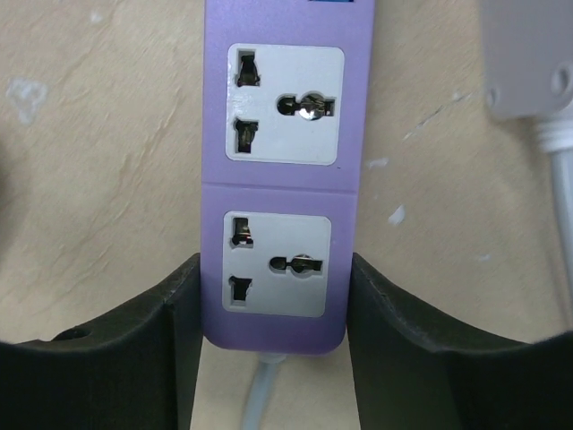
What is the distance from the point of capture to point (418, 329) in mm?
77

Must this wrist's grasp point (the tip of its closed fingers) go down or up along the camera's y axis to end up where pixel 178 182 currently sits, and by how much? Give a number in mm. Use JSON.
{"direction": "up", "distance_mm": 30}

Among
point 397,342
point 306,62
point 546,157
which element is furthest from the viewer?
point 546,157

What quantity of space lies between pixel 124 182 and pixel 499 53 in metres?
0.14

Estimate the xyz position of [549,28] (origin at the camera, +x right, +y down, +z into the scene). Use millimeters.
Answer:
(67, -48, 100)

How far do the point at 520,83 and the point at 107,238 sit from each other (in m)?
0.16

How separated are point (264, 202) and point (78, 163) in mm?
87

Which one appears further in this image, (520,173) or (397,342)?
(520,173)

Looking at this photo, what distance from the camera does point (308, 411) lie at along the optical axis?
0.17 m

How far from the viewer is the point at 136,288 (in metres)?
0.16

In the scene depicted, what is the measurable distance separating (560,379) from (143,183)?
145mm

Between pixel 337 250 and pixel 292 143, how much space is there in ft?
0.11

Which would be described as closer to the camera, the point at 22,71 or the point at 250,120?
the point at 250,120

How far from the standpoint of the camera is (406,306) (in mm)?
92

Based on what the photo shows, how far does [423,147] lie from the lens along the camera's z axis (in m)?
0.14

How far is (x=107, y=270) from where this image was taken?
0.16m

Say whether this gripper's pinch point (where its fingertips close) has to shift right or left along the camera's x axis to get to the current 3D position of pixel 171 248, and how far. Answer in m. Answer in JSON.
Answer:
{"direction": "left", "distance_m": 0.043}

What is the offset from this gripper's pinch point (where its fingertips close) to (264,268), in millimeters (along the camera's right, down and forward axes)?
(-3, -1, -29)

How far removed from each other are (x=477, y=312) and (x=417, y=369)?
0.10 m

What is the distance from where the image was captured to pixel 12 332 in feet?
0.55

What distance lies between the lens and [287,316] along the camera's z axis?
124 mm

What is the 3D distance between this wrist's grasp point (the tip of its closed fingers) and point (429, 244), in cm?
6.0

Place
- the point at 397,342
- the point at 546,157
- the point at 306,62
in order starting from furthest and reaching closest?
the point at 546,157
the point at 306,62
the point at 397,342

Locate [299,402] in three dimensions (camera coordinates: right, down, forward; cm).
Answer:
(0.5, 8.1, 16.6)

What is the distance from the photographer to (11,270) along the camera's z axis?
16.3 centimetres

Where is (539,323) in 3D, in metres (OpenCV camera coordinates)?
(0.101, 0.043, 0.154)

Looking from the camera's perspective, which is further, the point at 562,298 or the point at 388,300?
the point at 562,298
